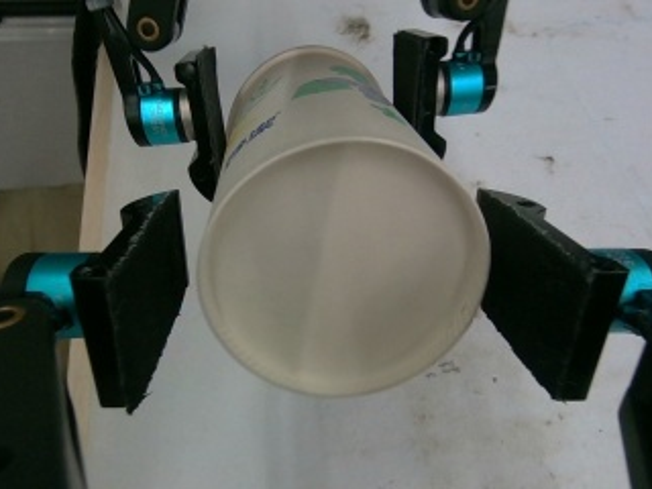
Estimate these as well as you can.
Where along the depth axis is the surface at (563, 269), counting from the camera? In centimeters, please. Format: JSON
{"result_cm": 8}
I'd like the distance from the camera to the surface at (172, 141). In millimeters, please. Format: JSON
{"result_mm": 118}
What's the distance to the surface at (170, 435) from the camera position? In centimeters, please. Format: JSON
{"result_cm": 18}
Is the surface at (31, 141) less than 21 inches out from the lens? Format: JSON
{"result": false}
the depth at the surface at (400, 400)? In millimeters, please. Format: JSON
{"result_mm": 199}
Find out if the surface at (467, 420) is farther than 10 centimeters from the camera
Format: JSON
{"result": true}
